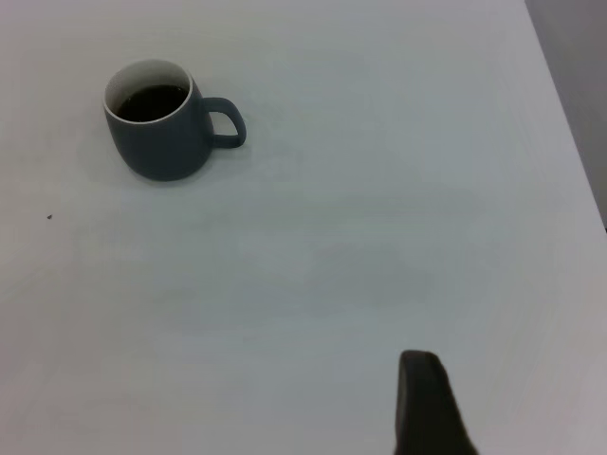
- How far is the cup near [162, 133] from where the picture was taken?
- 521mm
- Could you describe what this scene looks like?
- A dark grey mug with a pale rim and a dark interior sits on a plain, light-coloured surface that is otherwise nearly bare. A dark gripper finger reaches in from the bottom edge, and a darker grey area lies beyond the surface on the right.
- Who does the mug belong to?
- I can't tell from the photo.
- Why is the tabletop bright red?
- It isn't red; it's a pale greyish white.
